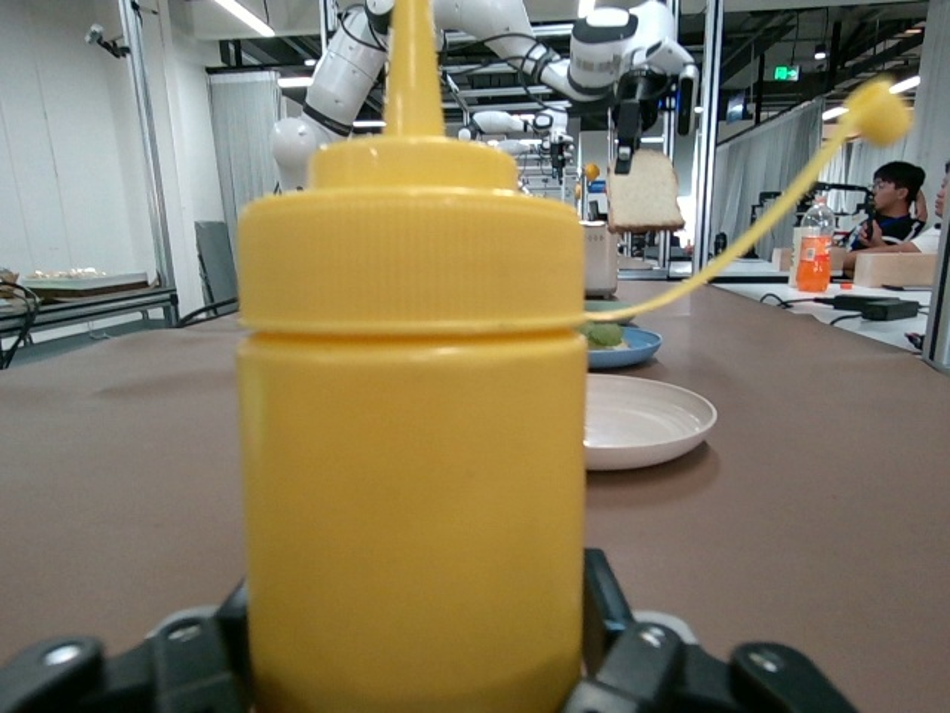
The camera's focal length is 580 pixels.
how far is the yellow squeeze bottle near (413, 357) away from the gripper tips
(1) 5.7 centimetres (2) 10.1 centimetres
Answer: (2) 10.1 centimetres
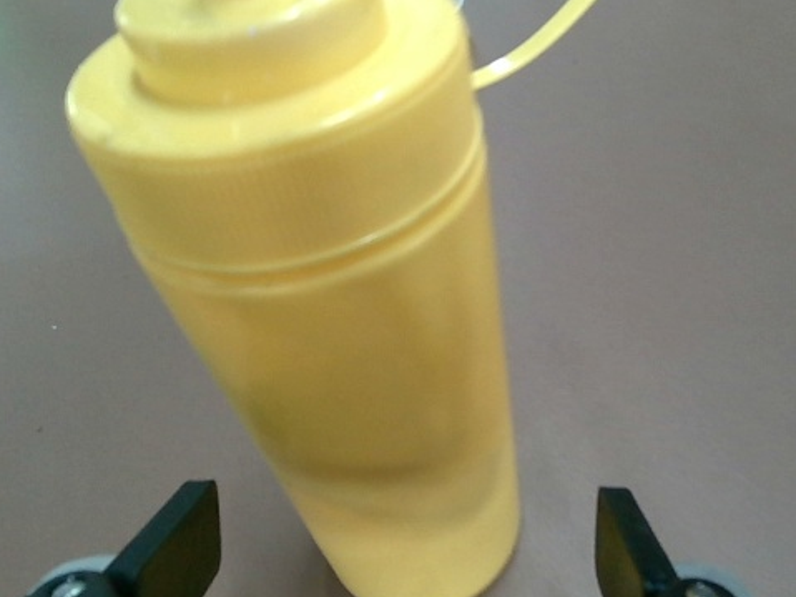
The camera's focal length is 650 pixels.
how far is the bottle near (276, 118) away from the gripper tips
(1) 11.5 centimetres (2) 5.5 centimetres (3) 2.6 centimetres
Answer: (1) 11.5 centimetres
